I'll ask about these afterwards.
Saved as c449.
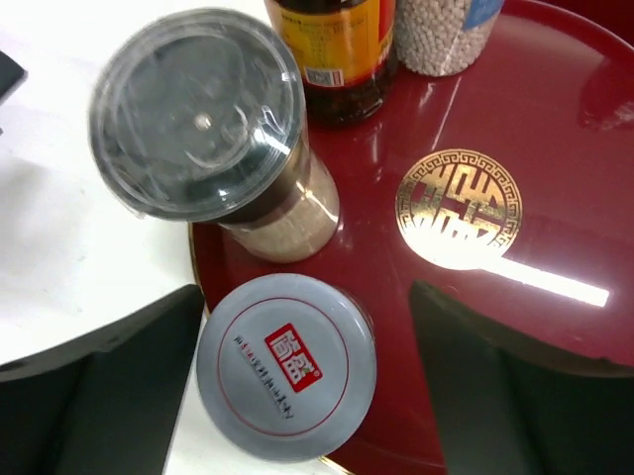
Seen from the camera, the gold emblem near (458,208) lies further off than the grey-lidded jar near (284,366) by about 10.6 centimetres.
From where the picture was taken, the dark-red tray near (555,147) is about 22.1 centimetres away.
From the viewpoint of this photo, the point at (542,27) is 23.3 centimetres away.
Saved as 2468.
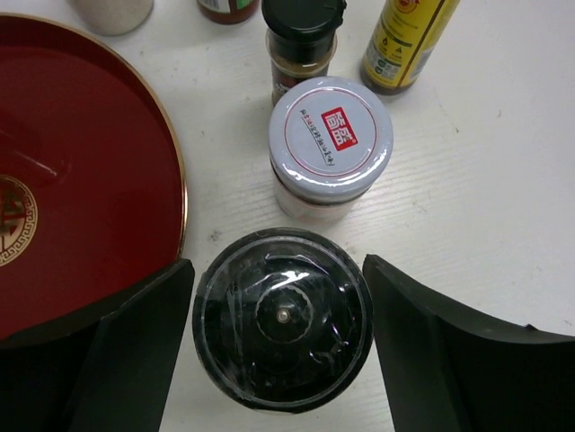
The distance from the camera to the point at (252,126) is 27.0 centimetres.
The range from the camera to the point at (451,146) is 26.9 centimetres.
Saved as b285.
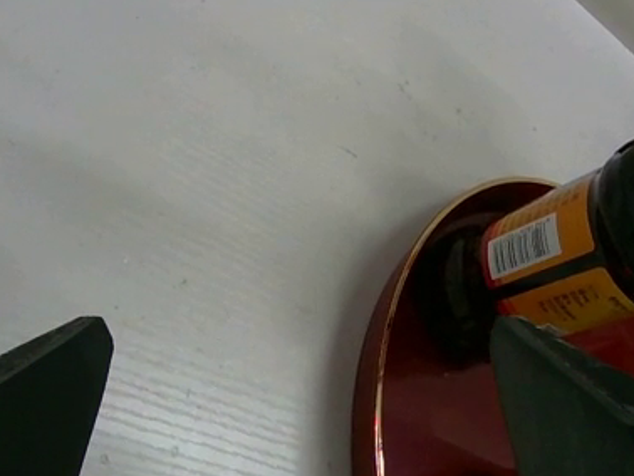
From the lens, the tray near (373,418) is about 24.8 centimetres away.
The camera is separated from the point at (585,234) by 23.9 centimetres.
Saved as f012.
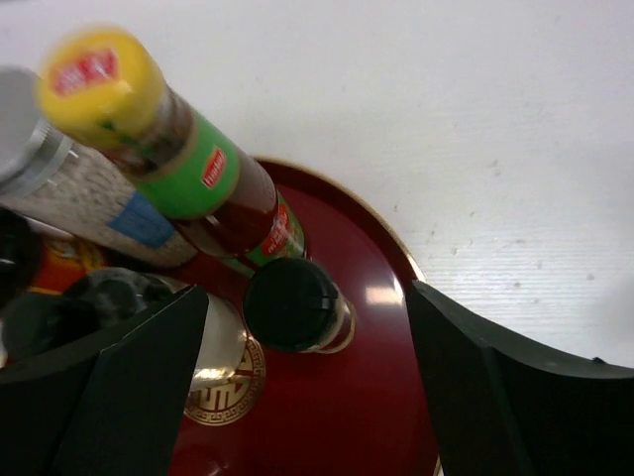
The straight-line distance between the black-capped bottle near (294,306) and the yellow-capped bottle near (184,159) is 7.1 centimetres.
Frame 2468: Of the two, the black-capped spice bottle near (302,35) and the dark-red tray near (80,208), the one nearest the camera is the black-capped spice bottle.
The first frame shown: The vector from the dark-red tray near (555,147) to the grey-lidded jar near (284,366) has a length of 20.1 centimetres.
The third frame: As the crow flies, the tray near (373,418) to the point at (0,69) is 18.6 centimetres.
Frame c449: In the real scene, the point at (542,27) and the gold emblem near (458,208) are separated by 12.5 centimetres, point to point.
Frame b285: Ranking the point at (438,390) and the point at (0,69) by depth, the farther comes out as the point at (438,390).
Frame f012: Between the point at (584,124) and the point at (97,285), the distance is 32.3 centimetres.
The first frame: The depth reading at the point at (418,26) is 19.9 centimetres.
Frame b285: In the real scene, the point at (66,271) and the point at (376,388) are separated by 12.1 centimetres, point to point.
